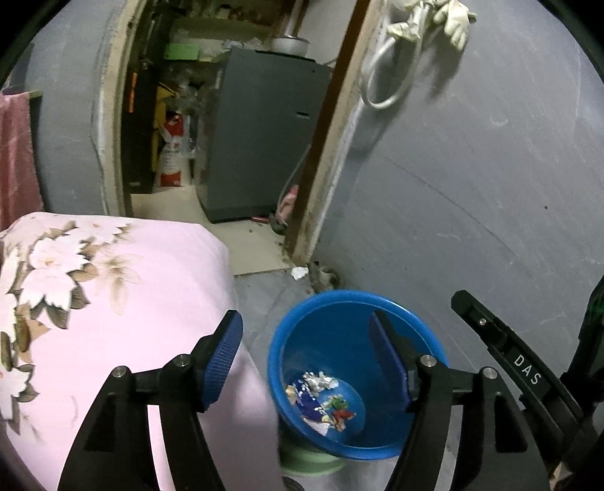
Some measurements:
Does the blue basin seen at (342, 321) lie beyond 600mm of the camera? No.
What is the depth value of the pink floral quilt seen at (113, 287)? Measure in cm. 14.9
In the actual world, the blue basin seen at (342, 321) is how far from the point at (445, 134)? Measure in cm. 55.9
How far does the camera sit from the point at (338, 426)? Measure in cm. 39.6
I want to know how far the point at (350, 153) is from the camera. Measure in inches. 29.0
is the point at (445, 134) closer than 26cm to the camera No.
